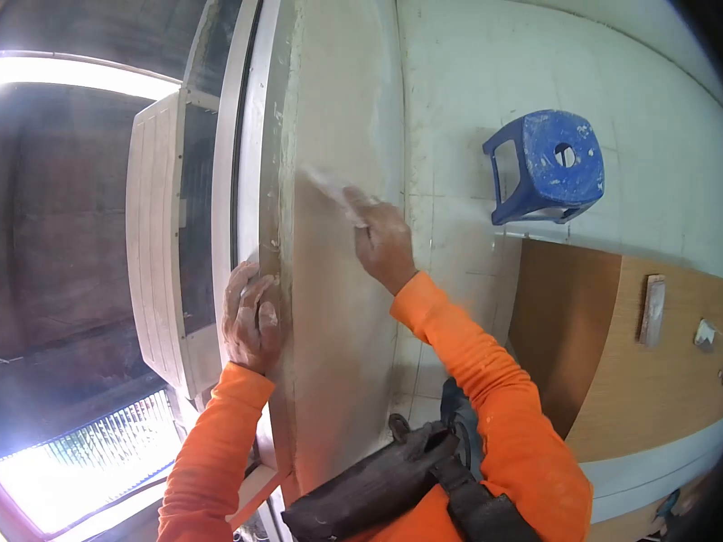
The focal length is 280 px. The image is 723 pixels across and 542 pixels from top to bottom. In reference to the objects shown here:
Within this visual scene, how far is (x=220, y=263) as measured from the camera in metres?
0.371

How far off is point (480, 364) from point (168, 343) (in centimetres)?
75.9

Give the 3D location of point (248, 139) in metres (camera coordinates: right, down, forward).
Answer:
(-0.150, -0.180, 0.326)

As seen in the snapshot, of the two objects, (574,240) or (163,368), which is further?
(574,240)

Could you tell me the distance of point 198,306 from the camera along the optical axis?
0.670 meters

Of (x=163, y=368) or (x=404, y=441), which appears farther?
(x=163, y=368)

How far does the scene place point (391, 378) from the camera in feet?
3.825

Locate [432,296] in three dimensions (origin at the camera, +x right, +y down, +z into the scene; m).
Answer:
(0.097, 0.034, 0.369)

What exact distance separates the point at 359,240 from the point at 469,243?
0.783m

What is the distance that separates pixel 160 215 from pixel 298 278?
45.5cm

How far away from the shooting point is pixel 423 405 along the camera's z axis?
3.963 feet

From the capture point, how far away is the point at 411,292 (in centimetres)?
38.0

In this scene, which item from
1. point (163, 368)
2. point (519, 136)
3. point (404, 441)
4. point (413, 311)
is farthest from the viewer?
point (163, 368)

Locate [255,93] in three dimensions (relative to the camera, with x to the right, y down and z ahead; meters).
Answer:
(-0.145, -0.252, 0.314)

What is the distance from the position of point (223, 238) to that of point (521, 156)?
2.230 ft

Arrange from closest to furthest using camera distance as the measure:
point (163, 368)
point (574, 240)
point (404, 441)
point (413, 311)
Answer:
point (404, 441) < point (413, 311) < point (163, 368) < point (574, 240)

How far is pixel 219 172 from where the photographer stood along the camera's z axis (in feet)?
1.143

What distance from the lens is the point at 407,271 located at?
0.385 metres

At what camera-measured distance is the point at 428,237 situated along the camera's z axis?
3.581ft

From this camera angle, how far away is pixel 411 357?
1.150 meters

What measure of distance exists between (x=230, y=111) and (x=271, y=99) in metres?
0.067

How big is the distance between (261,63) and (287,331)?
1.341 ft

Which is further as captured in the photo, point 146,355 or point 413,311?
point 146,355
